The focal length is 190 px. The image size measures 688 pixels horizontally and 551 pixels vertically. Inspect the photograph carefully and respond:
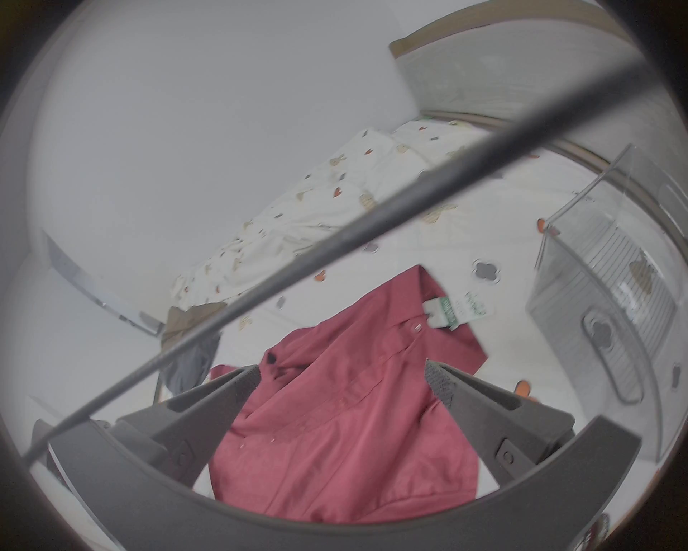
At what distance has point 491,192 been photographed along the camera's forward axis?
304 millimetres

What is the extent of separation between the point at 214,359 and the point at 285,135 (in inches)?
39.66

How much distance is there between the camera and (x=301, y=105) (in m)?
0.665

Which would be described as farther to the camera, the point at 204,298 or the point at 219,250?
the point at 219,250

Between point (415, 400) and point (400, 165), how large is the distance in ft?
1.608

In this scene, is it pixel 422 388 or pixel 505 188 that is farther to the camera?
pixel 505 188

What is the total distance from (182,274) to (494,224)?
65.90 inches

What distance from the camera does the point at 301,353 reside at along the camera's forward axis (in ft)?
0.957

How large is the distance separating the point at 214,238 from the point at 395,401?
4.285 feet

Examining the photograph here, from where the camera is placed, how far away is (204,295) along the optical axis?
87.0 centimetres

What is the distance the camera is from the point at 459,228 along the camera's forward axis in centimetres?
30.7

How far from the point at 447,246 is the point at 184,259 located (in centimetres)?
158.7

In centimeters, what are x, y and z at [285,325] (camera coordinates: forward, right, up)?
(42.5, -13.9, -11.9)

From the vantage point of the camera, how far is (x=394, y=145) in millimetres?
486

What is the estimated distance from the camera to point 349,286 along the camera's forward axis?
15.01 inches

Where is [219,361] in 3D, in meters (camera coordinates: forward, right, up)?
(0.510, -0.411, -0.282)

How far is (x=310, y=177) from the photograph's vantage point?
78.0 cm

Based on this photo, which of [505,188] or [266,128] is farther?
[266,128]

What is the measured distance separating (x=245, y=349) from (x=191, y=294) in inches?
31.50

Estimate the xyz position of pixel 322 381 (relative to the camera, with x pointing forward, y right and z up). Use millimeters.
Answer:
(246, -30, -153)

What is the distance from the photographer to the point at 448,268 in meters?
0.282

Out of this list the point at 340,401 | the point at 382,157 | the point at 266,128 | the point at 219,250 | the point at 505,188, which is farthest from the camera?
the point at 219,250

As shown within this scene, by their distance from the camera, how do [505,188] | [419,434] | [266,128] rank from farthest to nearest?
1. [266,128]
2. [505,188]
3. [419,434]
